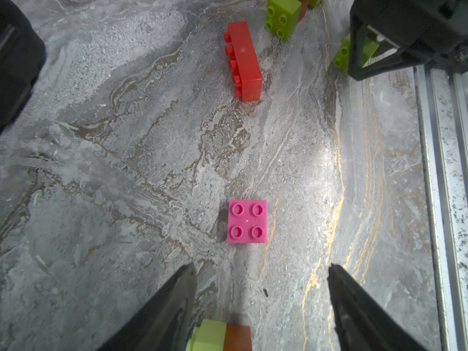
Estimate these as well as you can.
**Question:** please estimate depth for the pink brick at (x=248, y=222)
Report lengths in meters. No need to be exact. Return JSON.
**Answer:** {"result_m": 0.15}

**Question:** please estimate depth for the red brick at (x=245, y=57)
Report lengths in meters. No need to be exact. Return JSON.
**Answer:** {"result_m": 0.17}

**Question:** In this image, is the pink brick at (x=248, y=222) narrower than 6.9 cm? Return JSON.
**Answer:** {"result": true}

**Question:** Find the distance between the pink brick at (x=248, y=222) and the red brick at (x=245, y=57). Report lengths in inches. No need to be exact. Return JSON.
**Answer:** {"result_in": 5}

